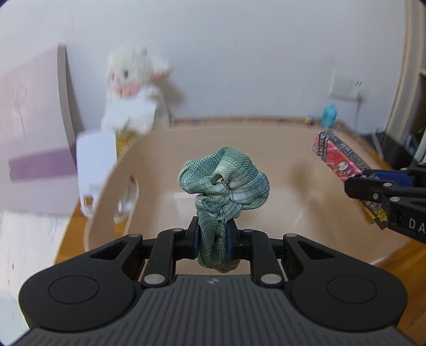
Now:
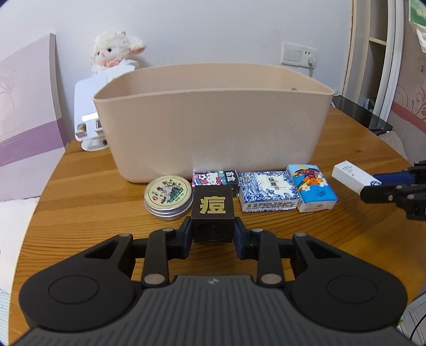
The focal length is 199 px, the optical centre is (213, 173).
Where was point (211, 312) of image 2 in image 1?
on the gripper
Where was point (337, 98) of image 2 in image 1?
[379, 136]
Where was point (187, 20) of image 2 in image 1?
[225, 35]
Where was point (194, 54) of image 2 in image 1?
[232, 79]
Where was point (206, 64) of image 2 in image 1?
[250, 126]
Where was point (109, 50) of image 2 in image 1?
[126, 74]
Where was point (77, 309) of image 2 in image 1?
on the gripper
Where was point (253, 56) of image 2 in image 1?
[300, 85]
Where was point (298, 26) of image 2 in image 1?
[352, 52]
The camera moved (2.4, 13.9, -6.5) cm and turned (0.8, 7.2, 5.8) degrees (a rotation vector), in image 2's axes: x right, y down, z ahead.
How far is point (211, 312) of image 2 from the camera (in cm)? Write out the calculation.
Match in image 1: it moves with the camera, so can't triangulate
Estimated depth ≈ 4.5 cm
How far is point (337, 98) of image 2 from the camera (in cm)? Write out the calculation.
Match in image 1: (379, 136)
Lens distortion: too large to triangulate
Estimated depth ≈ 75.8 cm
